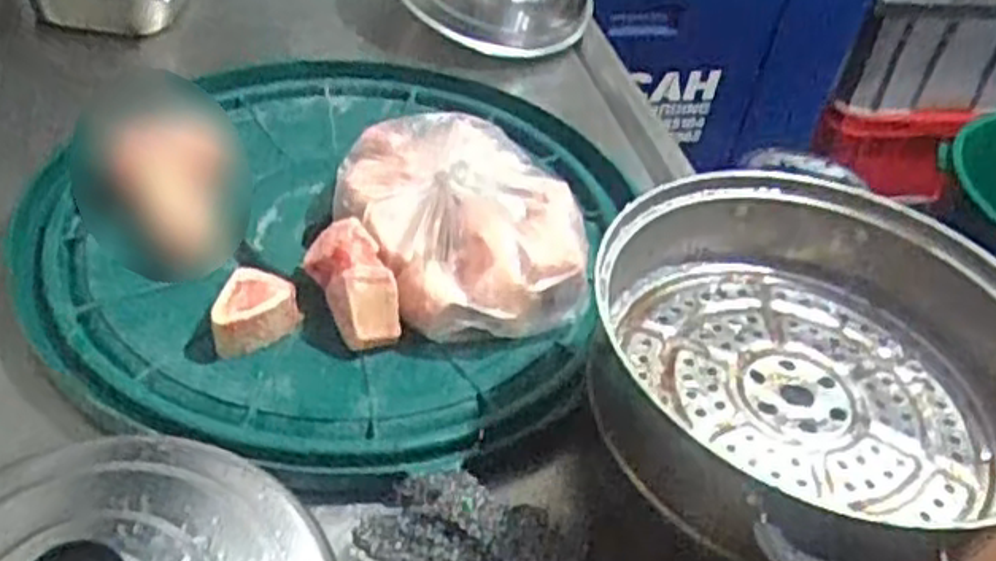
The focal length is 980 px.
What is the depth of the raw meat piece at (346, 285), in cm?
63.0
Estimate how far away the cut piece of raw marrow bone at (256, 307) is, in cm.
61.7
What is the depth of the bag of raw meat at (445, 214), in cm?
68.4
